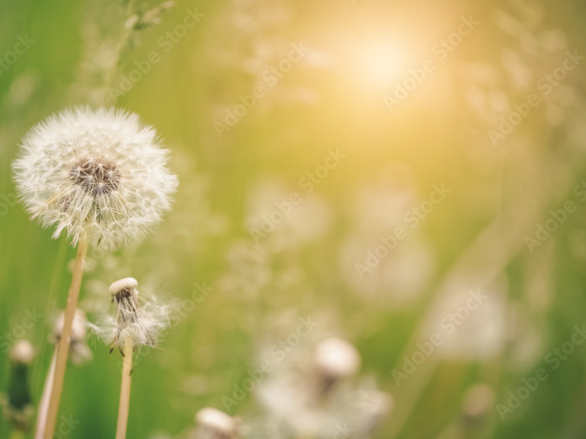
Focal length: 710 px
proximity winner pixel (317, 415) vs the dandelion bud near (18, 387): the dandelion bud near (18, 387)
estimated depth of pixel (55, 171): 0.203 m
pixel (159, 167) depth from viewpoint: 0.206 m
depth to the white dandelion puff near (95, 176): 0.199 m
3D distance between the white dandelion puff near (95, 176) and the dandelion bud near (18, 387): 0.074 m
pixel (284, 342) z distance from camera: 0.311 m
